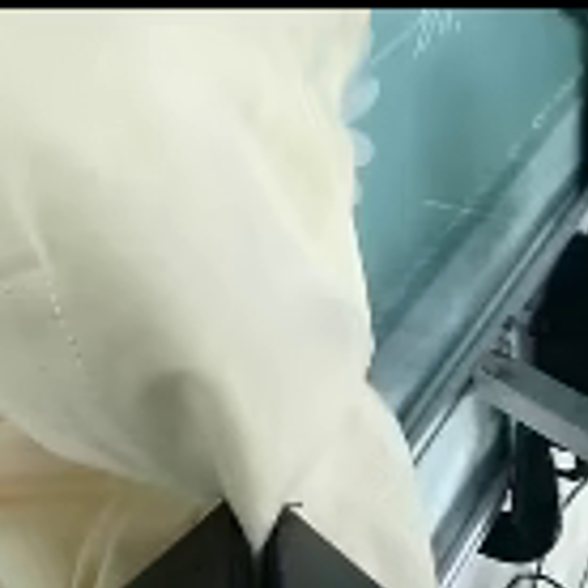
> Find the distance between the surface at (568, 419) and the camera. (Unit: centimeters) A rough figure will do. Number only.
51
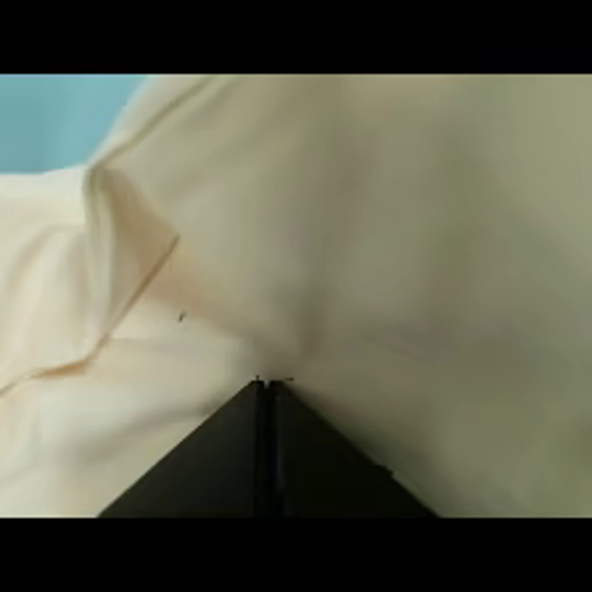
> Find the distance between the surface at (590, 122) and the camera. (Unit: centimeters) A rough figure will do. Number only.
13
